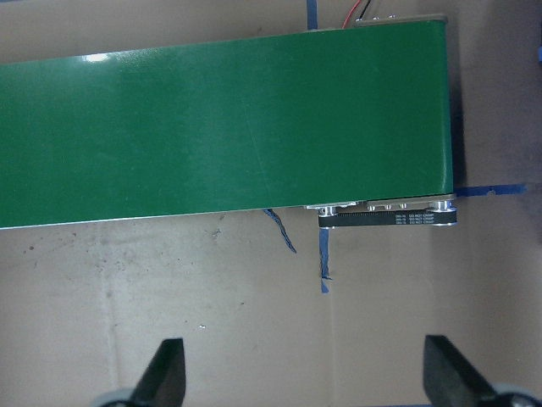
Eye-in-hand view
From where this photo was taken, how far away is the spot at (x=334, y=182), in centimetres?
35.1
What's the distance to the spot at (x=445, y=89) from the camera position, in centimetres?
34.3
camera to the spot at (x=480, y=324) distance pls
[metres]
0.427
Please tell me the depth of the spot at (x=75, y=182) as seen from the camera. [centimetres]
36.4
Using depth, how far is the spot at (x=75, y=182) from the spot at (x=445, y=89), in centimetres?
34.2
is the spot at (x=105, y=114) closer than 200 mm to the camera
no
